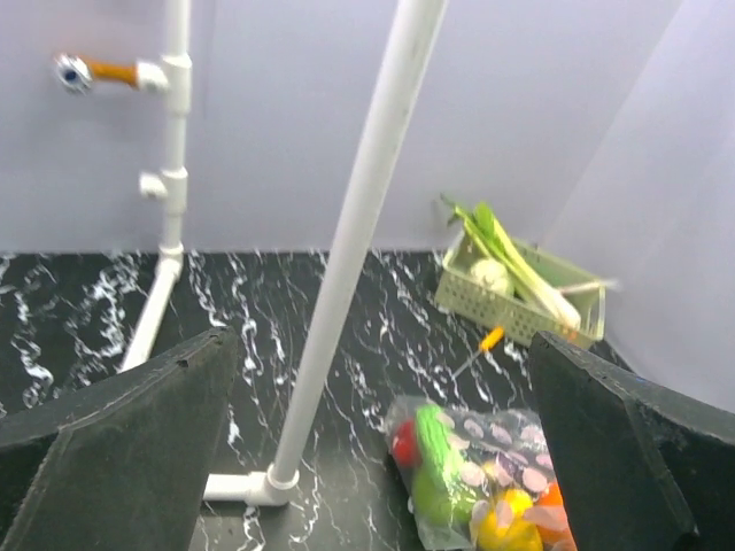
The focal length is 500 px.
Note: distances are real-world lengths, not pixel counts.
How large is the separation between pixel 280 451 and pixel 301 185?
1.574ft

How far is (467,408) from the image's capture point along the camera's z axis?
72.2cm

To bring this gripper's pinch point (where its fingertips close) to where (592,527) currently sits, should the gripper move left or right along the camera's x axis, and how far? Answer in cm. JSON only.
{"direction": "right", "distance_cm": 4.4}

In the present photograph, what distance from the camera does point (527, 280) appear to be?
0.917m

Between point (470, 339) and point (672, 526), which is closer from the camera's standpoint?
point (672, 526)

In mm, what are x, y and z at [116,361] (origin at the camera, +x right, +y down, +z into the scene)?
(-316, 108, 635)

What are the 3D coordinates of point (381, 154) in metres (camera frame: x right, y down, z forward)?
(0.009, -0.074, 0.306)

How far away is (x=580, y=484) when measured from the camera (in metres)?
0.107

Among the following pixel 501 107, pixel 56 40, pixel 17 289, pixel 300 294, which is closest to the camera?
pixel 56 40

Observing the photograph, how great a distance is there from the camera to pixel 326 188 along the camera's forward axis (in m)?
0.862

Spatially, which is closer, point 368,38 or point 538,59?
point 368,38

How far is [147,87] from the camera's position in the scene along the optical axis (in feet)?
1.995

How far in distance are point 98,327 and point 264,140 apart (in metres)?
0.352

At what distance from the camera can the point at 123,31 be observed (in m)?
0.604

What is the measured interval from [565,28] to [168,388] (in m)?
0.922

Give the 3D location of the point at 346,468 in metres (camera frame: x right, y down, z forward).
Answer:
(-0.025, 0.234, 0.598)

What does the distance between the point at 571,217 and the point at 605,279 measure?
163mm

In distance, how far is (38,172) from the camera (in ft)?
2.222

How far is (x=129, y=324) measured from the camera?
0.687 metres

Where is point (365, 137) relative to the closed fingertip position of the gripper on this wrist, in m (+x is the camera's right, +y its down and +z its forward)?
(-0.005, -0.104, 0.157)

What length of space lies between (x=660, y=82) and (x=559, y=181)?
260 mm

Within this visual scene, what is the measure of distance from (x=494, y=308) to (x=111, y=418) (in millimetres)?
811

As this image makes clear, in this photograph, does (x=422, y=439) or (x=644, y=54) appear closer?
(x=422, y=439)

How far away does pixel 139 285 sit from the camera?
748mm

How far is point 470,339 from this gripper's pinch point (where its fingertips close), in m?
0.725

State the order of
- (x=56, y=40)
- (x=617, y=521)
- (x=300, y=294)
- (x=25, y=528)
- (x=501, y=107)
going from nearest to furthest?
1. (x=25, y=528)
2. (x=617, y=521)
3. (x=56, y=40)
4. (x=300, y=294)
5. (x=501, y=107)

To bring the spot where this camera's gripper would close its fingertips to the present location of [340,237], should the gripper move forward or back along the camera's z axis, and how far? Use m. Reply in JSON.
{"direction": "forward", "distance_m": 0.190}
